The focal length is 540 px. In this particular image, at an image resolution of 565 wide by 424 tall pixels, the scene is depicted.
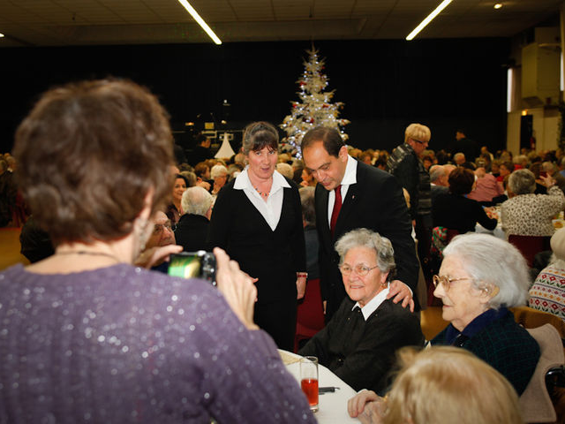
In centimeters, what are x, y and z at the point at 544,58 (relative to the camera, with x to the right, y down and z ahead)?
(672, -393, 1412)

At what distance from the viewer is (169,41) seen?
1670 centimetres

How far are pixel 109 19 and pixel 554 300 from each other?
1338 cm

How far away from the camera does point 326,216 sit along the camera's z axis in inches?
121

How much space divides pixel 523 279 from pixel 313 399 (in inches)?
34.7

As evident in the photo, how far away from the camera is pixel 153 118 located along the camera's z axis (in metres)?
0.85

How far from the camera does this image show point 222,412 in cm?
78

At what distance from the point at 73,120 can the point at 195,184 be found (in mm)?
5161

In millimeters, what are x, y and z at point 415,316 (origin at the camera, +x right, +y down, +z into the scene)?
(575, 453, 2367)

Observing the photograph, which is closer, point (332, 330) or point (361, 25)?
point (332, 330)

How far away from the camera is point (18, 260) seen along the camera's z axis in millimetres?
7881

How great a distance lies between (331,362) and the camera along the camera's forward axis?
2.51 meters

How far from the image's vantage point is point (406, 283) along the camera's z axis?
8.97 ft

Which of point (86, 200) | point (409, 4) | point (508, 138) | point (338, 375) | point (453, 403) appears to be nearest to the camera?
point (86, 200)

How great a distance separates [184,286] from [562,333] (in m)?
1.89

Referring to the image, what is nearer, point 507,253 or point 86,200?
point 86,200

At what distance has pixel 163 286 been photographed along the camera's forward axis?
2.55 feet

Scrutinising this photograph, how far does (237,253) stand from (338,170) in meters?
0.78

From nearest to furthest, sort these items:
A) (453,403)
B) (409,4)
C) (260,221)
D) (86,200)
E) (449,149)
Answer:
(86,200)
(453,403)
(260,221)
(409,4)
(449,149)

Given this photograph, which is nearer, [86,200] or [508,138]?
[86,200]

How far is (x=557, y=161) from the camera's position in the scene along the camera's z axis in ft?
36.5

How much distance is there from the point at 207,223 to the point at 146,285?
3259 millimetres

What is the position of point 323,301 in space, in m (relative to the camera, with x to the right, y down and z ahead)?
(0.25, 0.54, 3.28)
